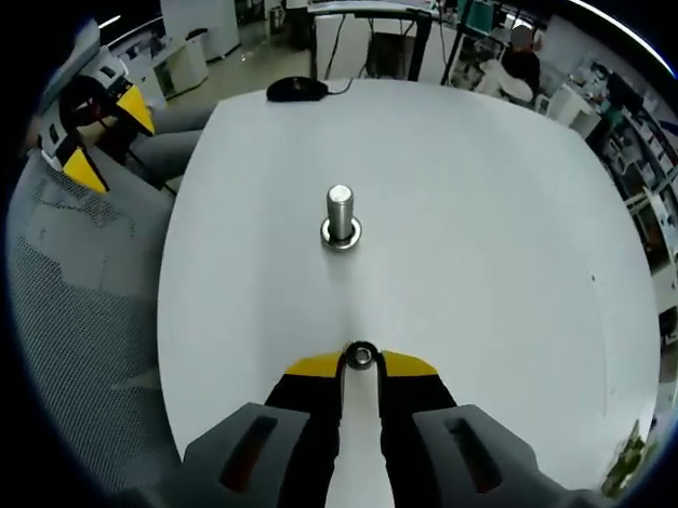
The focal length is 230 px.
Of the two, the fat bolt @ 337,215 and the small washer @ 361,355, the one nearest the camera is the small washer.
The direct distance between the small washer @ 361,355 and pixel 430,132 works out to 32 centimeters.
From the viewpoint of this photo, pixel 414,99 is 33 centimeters away.
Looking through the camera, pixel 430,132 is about 29 centimeters away.
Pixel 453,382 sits 16 centimeters from the camera.
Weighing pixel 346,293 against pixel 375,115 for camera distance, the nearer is pixel 346,293.
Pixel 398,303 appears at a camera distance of 19 centimeters.
